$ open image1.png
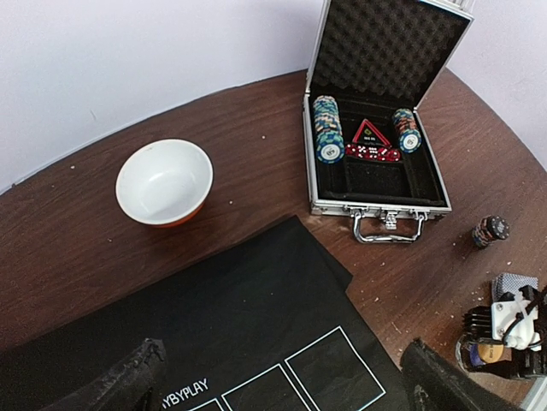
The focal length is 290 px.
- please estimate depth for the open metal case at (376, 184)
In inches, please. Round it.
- 16 inches
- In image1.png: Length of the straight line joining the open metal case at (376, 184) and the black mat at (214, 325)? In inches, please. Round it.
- 11 inches
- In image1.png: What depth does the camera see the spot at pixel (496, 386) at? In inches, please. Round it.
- 11 inches
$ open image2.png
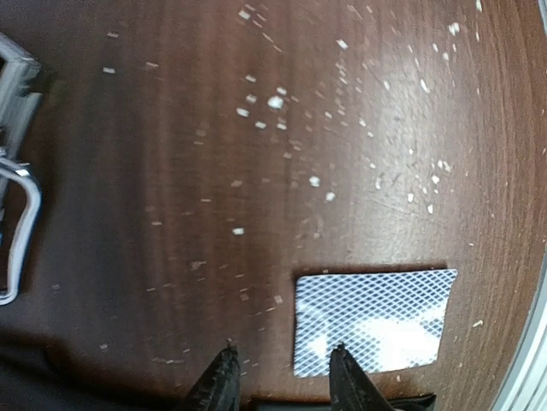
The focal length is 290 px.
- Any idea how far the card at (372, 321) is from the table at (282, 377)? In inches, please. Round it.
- 2 inches
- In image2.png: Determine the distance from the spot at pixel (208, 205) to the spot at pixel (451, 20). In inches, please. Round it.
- 7 inches
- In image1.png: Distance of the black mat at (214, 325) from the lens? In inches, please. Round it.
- 11 inches
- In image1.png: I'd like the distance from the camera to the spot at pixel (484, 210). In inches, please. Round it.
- 16 inches
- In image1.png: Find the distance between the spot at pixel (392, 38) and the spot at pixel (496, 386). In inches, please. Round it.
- 20 inches
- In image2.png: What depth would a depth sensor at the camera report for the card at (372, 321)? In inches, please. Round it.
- 5 inches
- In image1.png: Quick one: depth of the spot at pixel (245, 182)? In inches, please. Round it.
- 15 inches
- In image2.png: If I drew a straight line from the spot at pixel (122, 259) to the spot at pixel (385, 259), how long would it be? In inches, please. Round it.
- 5 inches
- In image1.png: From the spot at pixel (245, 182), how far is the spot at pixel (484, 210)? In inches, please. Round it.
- 16 inches
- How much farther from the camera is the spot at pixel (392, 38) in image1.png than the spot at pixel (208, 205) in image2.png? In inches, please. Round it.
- 8 inches
